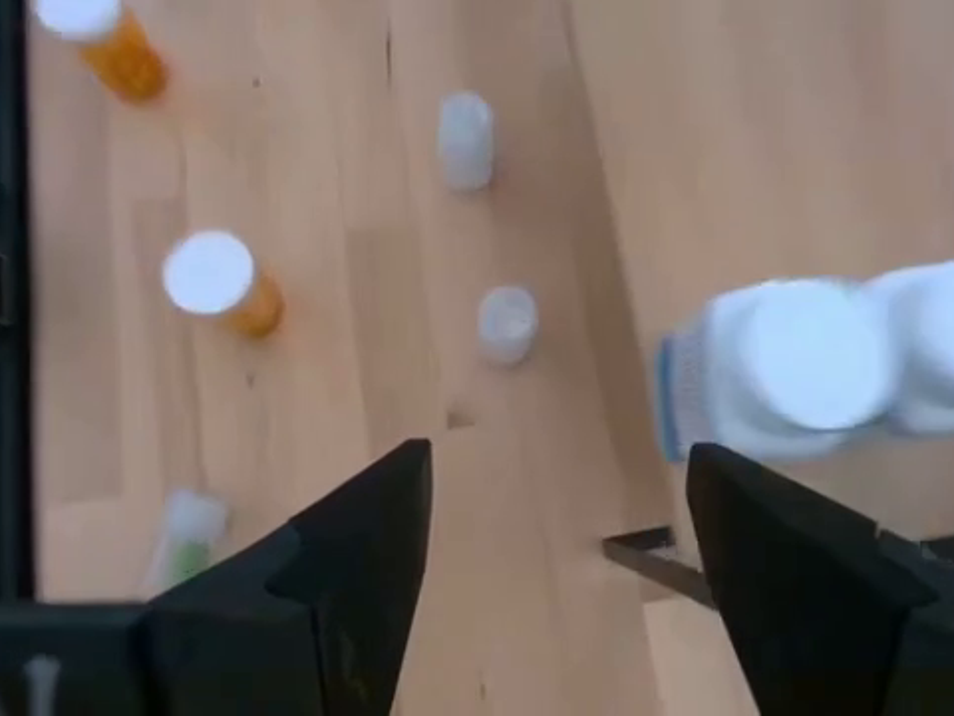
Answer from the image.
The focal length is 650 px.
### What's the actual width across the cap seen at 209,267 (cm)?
The true width of the cap seen at 209,267 is 4.4cm.

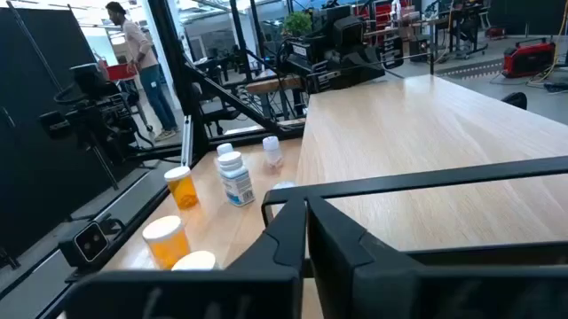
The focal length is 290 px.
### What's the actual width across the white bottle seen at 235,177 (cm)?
The true width of the white bottle seen at 235,177 is 4.4cm.

